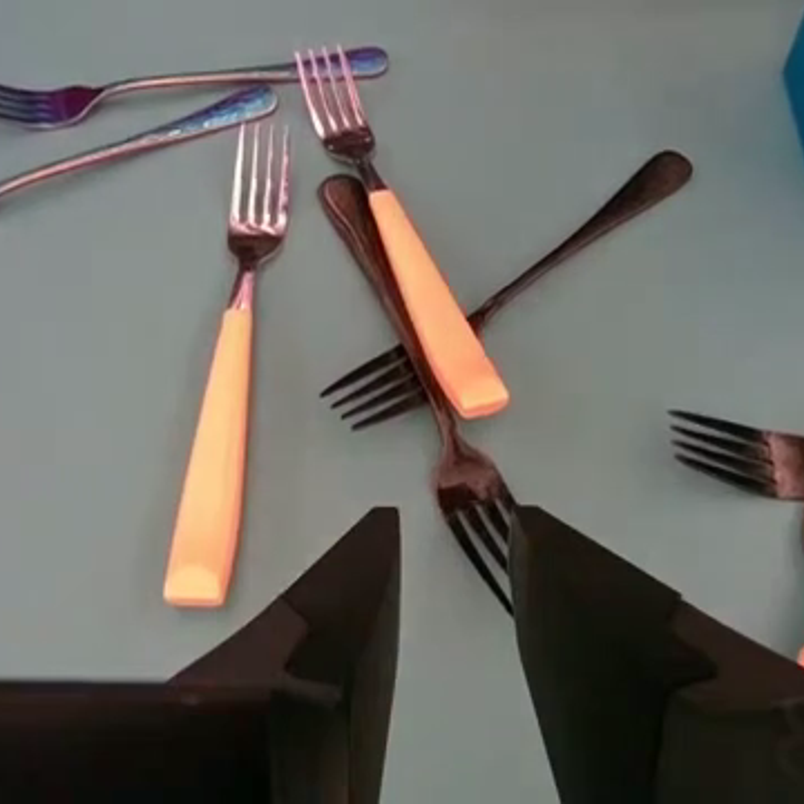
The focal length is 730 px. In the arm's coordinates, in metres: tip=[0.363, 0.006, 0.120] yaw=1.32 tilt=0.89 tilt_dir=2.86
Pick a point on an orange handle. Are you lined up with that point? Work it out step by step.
Orange handle: at (474, 389)
Where the gripper would land, going straight down: (402, 686)
Offset right in the picture ≈ 0.024 m
Offset up in the picture ≈ 0.094 m
Picture right, in the arm's axes = (cos(yaw), sin(yaw)) = (cos(1.32), sin(1.32)) = (0.248, 0.969)
Picture up, in the arm's axes = (-sin(yaw), cos(yaw)) = (-0.969, 0.248)
Move = offset right * picture right + offset up * picture up = 0.024 * (0.248, 0.969) + 0.094 * (-0.969, 0.248) = (-0.085, 0.047) m
Goal = tip + move = (0.363, 0.006) + (-0.085, 0.047) = (0.278, 0.053) m
Distance to move = sqrt((-0.085)^2 + 0.047^2) = 0.097 m
Lined up (within 0.02 m)? 0.097 >= 0.02, so no
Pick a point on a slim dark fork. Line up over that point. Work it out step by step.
Slim dark fork: at (385, 394)
Where the gripper would land, going straight down: (402, 686)
Offset right in the picture ≈ -0.005 m
Offset up in the picture ≈ 0.101 m
Picture right, in the arm's axes = (cos(yaw), sin(yaw)) = (cos(1.32), sin(1.32)) = (0.248, 0.969)
Picture up, in the arm's axes = (-sin(yaw), cos(yaw)) = (-0.969, 0.248)
Move = offset right * picture right + offset up * picture up = -0.005 * (0.248, 0.969) + 0.101 * (-0.969, 0.248) = (-0.099, 0.020) m
Goal = tip + move = (0.363, 0.006) + (-0.099, 0.020) = (0.264, 0.026) m
Distance to move = sqrt((-0.099)^2 + 0.020^2) = 0.101 m
Already lined up (within 0.02 m)? 0.101 >= 0.02, so no
